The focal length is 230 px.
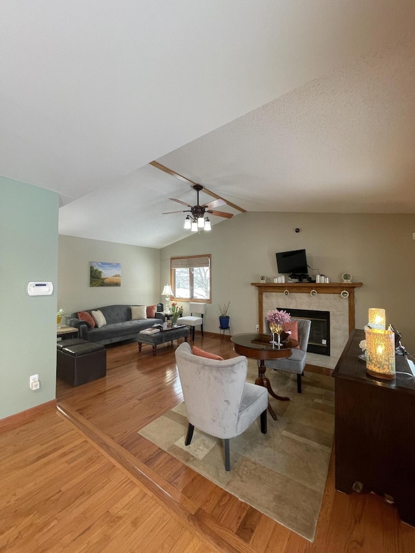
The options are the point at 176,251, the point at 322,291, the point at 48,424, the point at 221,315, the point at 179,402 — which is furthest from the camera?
the point at 176,251

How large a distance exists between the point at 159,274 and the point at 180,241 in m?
1.36

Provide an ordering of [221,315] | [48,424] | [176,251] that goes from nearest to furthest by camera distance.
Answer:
[48,424]
[221,315]
[176,251]

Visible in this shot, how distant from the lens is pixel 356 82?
1458 millimetres

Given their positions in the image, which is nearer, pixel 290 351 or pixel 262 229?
pixel 290 351

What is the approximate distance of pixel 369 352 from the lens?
1.64 meters

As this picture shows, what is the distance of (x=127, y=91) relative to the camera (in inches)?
54.2

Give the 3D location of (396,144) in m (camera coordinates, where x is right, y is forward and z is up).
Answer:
(1.59, 1.93, 1.11)

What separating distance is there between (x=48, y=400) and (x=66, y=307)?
10.2ft

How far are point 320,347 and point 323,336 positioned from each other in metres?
0.24

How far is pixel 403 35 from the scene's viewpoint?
114 centimetres

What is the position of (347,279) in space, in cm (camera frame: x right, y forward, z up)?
(269, 441, -6)

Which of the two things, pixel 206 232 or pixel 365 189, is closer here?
pixel 365 189

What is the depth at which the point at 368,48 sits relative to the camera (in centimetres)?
121

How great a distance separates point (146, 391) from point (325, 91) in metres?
3.58

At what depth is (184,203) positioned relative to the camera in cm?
363

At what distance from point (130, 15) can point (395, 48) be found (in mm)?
1334

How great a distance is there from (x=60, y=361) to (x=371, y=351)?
380cm

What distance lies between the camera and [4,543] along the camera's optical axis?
4.21ft

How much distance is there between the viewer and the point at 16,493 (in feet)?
5.21

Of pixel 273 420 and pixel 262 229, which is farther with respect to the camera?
pixel 262 229

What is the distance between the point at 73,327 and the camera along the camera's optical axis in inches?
191

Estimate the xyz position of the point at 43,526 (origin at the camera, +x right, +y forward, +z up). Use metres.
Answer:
(-0.98, 1.38, -1.49)
